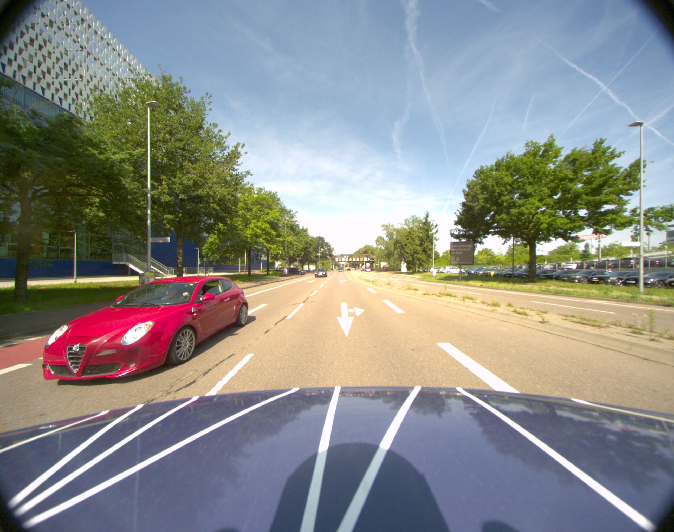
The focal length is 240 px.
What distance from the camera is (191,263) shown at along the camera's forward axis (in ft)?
143

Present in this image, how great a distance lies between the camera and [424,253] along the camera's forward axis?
5020 cm

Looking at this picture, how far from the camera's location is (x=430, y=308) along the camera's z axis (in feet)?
29.7

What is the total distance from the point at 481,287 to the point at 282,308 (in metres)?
18.8

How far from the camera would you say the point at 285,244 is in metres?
43.0

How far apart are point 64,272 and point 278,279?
69.2ft

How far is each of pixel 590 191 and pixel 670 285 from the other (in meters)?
7.86

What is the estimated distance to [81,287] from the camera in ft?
55.6

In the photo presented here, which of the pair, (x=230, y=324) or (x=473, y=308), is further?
(x=473, y=308)

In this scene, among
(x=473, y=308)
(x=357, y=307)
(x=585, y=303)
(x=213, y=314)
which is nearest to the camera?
(x=213, y=314)

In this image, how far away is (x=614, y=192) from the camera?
669 inches

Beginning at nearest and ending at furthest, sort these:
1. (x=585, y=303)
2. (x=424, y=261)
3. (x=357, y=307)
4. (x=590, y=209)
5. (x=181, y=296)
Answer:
(x=181, y=296) < (x=357, y=307) < (x=585, y=303) < (x=590, y=209) < (x=424, y=261)

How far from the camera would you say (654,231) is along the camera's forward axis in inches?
690

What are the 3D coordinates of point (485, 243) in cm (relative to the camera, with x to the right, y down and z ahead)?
(1821, -311, 2929)

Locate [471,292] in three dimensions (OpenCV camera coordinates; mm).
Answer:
(9200, 1614, 16313)

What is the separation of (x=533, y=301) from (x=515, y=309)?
3.72 metres

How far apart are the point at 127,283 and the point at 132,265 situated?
10198 millimetres

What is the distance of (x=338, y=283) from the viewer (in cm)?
2388

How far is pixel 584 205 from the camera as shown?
19.4 m

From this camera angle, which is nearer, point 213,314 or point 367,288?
point 213,314

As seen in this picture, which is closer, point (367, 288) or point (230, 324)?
point (230, 324)

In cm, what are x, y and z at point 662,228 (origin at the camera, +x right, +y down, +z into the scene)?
(2369, -294, 1731)

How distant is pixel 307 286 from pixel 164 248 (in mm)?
29781
